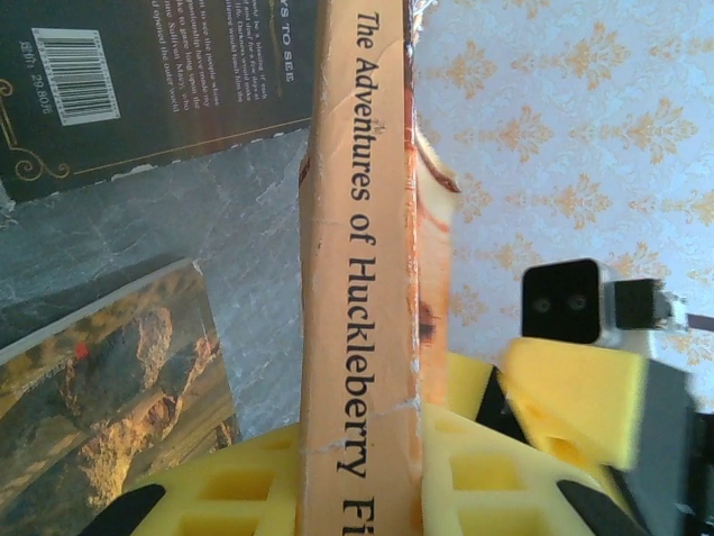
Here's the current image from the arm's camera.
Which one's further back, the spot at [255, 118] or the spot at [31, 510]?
spot at [255, 118]
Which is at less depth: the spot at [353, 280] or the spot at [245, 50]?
spot at [353, 280]
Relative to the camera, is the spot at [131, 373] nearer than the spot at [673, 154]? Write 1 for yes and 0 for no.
1
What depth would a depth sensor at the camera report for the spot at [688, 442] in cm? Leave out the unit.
13.8
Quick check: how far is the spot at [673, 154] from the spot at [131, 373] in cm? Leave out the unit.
48.6
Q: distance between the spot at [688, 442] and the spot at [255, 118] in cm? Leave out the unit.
23.2
